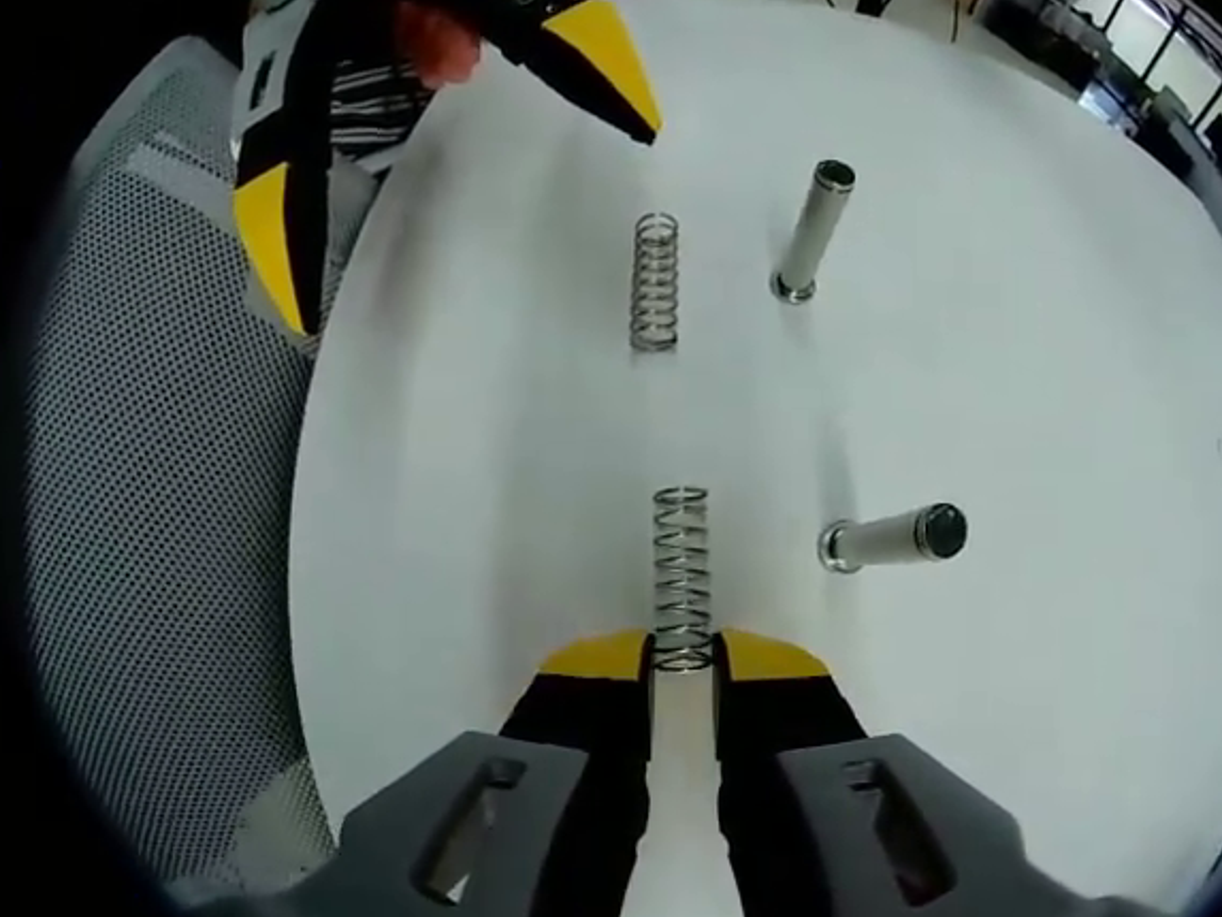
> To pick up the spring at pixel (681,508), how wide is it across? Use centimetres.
1.5 centimetres
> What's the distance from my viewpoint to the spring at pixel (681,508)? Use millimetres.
133 millimetres
